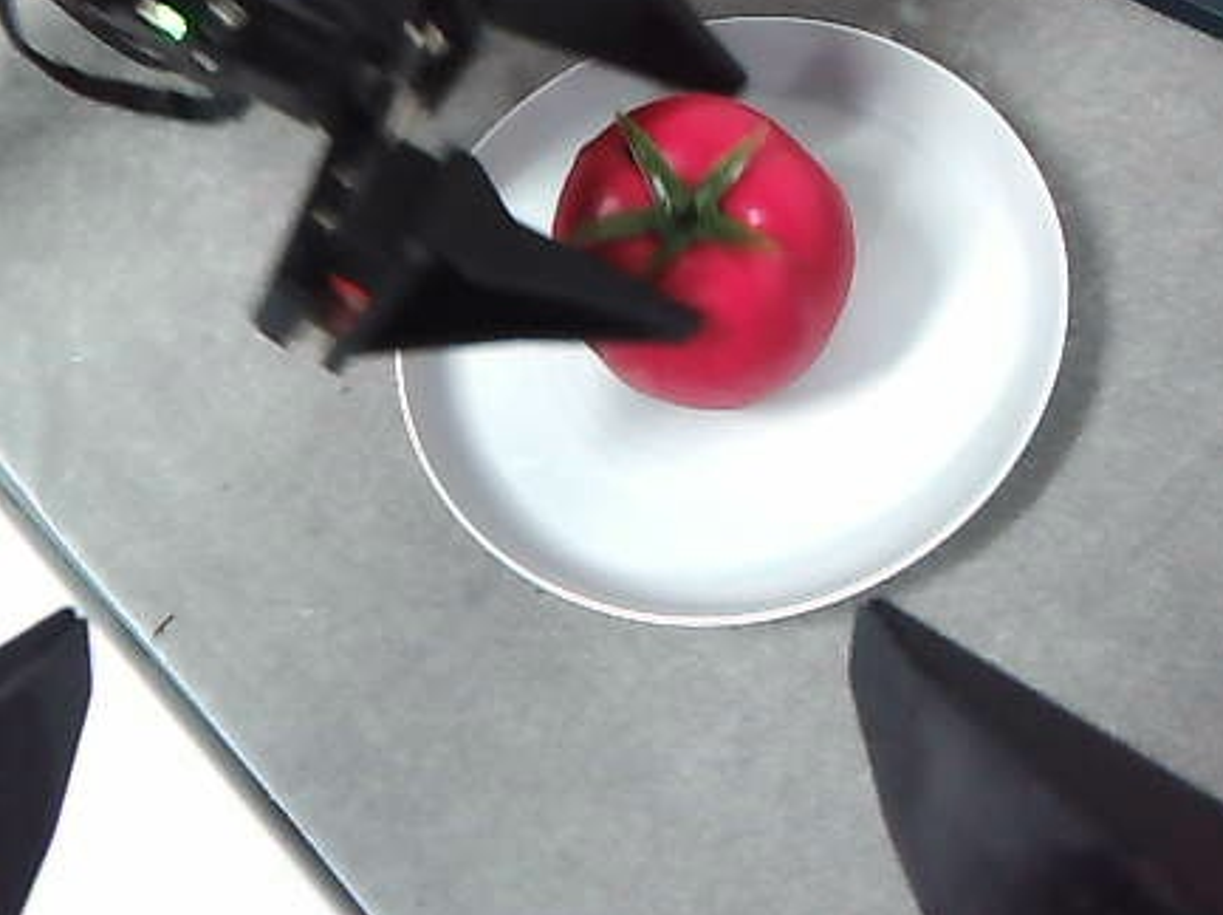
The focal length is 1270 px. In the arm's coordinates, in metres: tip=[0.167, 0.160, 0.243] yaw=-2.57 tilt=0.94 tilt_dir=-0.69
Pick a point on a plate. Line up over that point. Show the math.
Plate: at (902, 458)
Going straight down, the gripper lands at: (820, 887)
Error right in the image ~ 0.034 m
Error up in the image ~ 0.102 m
Image right, in the arm's axes = (cos(yaw), sin(yaw)) = (cos(-2.57), sin(-2.57)) = (-0.841, -0.541)
Image up, in the arm's axes = (-sin(yaw), cos(yaw)) = (0.541, -0.841)
Move = error right * image right + error up * image up = 0.034 * (-0.841, -0.541) + 0.102 * (0.541, -0.841) = (0.027, -0.104) m
Goal = tip + move = (0.167, 0.160) + (0.027, -0.104) = (0.194, 0.056) m
Length of the move = sqrt(0.027**2 + (-0.104)**2) = 0.107 m
Lined up to begin with (within 0.02 m)? 0.107 >= 0.02, so no
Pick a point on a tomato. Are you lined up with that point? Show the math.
Tomato: at (704, 249)
Going straight down, the gripper lands at: (820, 887)
Error right in the image ~ 0.002 m
Error up in the image ~ 0.128 m
Image right, in the arm's axes = (cos(yaw), sin(yaw)) = (cos(-2.57), sin(-2.57)) = (-0.841, -0.541)
Image up, in the arm's axes = (-sin(yaw), cos(yaw)) = (0.541, -0.841)
Move = error right * image right + error up * image up = 0.002 * (-0.841, -0.541) + 0.128 * (0.541, -0.841) = (0.068, -0.109) m
Goal = tip + move = (0.167, 0.160) + (0.068, -0.109) = (0.235, 0.051) m
Length of the move = sqrt(0.068**2 + (-0.109)**2) = 0.128 m
Lined up (within 0.02 m)? 0.128 >= 0.02, so no
